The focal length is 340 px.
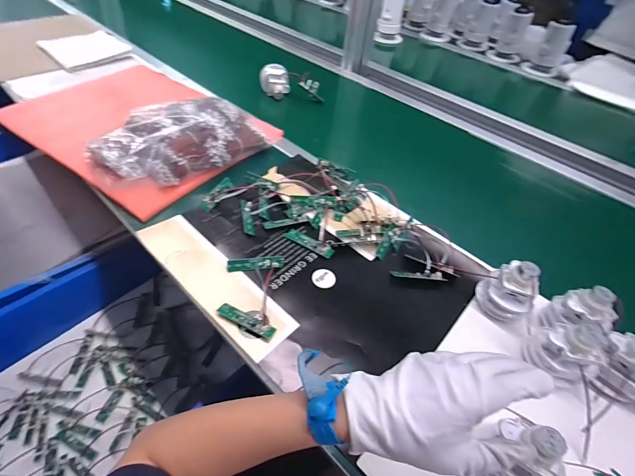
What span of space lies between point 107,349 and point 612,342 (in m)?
0.895

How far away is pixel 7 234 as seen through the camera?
29.85 inches

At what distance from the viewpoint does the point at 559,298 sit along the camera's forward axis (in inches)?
18.65

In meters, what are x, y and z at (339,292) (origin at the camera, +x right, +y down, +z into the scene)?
(0.032, 0.082, 0.505)

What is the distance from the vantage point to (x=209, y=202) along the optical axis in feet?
1.896

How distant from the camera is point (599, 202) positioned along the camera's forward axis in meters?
0.776

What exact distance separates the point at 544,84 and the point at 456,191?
0.752 metres

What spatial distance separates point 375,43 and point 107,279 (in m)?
1.350

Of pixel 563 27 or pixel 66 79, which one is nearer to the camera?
pixel 66 79

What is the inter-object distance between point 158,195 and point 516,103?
137.0cm

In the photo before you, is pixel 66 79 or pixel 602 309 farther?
pixel 66 79

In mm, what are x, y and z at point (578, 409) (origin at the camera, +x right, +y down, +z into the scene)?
(331, 218, 430)

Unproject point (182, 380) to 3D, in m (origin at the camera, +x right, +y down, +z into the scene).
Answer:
(-0.288, 0.305, 0.703)

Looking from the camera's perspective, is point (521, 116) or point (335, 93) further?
point (521, 116)

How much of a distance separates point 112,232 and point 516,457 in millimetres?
846

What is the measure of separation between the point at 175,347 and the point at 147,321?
99 millimetres

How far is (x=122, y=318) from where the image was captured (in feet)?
2.506

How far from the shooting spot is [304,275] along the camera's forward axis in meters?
0.511

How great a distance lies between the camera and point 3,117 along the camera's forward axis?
2.338 ft

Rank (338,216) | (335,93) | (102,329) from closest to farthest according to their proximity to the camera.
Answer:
(338,216), (102,329), (335,93)

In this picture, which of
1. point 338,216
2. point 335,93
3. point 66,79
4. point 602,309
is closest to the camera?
point 602,309

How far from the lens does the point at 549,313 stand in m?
0.483

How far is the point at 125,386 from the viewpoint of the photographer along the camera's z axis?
68.1 centimetres
